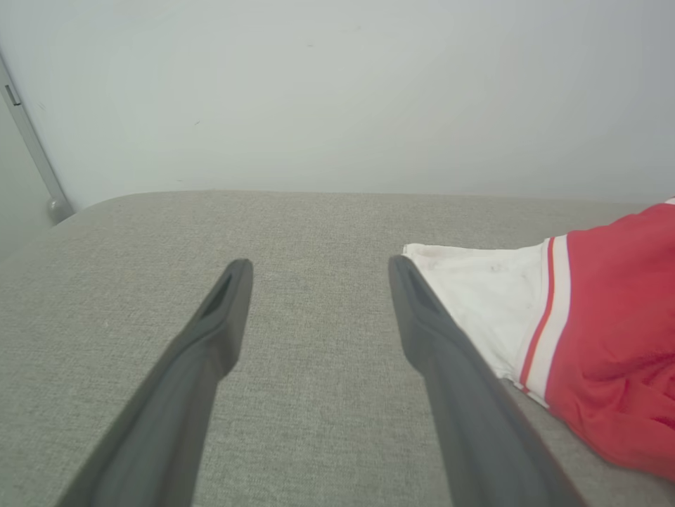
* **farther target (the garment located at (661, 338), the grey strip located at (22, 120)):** the grey strip
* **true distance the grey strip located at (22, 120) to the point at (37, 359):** 63 centimetres
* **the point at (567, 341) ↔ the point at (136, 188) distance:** 76 centimetres
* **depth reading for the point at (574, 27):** 47 centimetres
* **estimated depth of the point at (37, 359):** 23 centimetres
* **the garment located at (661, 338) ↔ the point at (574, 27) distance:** 49 centimetres
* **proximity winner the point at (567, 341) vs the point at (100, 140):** the point at (567, 341)
